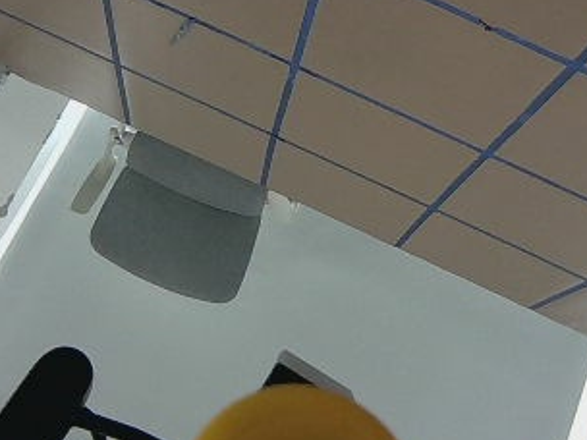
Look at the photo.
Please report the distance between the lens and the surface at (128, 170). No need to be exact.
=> 235 centimetres
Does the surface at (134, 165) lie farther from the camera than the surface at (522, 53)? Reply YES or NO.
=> YES
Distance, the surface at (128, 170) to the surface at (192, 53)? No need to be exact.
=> 131 centimetres
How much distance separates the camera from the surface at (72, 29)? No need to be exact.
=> 118 centimetres
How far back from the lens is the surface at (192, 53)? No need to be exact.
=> 108 centimetres
